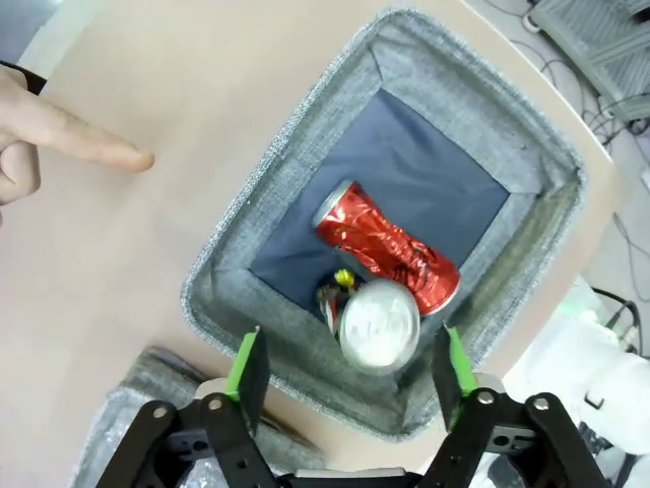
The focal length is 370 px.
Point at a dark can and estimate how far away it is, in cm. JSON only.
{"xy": [371, 321], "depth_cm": 21.6}
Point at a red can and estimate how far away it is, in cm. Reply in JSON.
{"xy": [386, 248], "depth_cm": 30.0}
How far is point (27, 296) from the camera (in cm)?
31.3
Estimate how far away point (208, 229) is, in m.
0.320
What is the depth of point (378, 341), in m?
0.215
